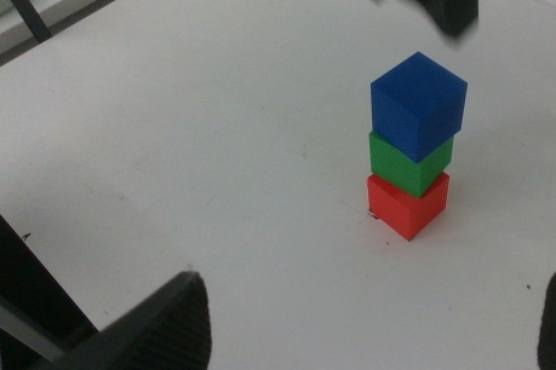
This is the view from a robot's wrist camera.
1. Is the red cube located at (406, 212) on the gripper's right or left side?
right
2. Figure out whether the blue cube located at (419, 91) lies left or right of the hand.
right
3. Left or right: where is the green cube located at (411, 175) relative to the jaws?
right
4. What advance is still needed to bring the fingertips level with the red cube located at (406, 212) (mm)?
311
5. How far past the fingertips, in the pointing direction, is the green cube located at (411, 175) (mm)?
293
